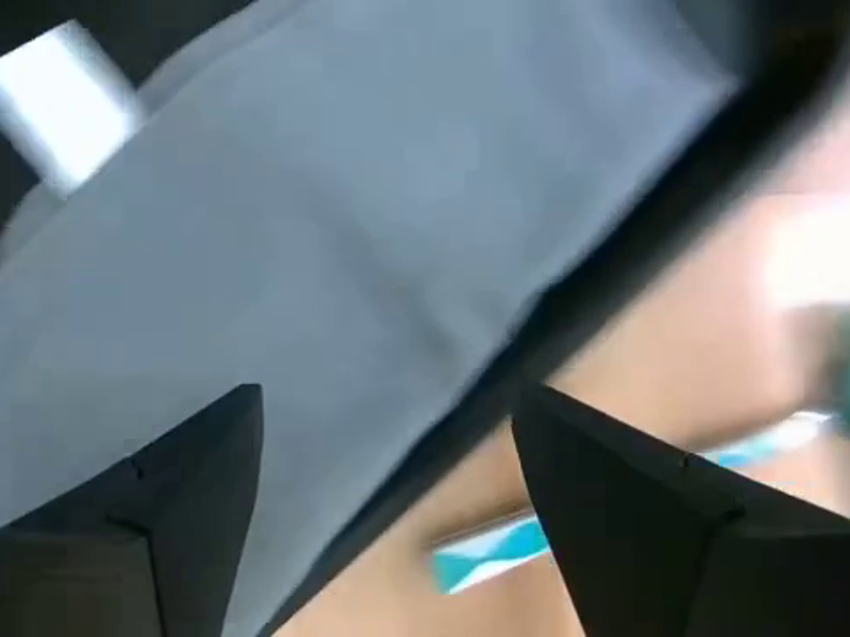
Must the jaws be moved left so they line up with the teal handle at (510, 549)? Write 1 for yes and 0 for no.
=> 0
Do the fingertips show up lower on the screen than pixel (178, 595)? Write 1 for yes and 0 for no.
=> 0.
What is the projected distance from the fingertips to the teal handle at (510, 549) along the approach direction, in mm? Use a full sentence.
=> To be level with the teal handle at (510, 549), the gripper must still advance 47 millimetres.
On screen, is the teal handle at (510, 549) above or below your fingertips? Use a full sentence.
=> The teal handle at (510, 549) appears below the fingertips in the image.
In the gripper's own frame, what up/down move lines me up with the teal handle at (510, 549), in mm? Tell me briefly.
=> The gripper should go 76 millimetres down.
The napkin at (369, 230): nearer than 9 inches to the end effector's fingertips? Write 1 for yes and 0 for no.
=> 1
